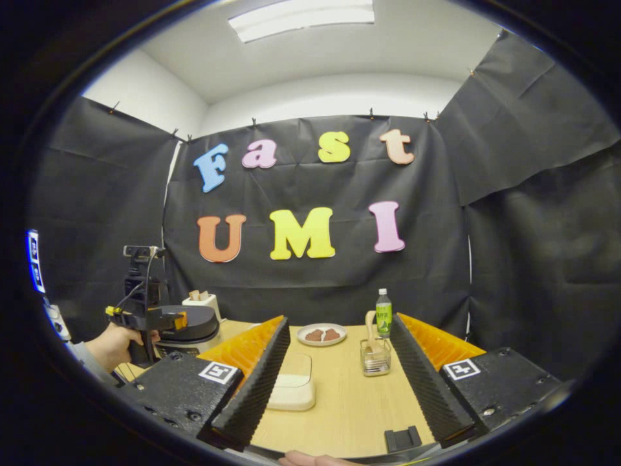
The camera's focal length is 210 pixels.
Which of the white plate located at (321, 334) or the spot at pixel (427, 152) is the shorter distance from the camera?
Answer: It looks like the white plate located at (321, 334) is nearer.
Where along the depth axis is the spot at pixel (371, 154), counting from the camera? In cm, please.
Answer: 113.9cm from the camera.
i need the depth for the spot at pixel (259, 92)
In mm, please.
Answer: I'd estimate 1851mm.
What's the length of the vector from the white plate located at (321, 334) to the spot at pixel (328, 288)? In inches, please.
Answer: Roughly 13.6in in a straight line.
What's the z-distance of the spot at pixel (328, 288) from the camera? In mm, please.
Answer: Estimated at 1066mm.
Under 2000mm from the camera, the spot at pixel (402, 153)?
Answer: Yes.
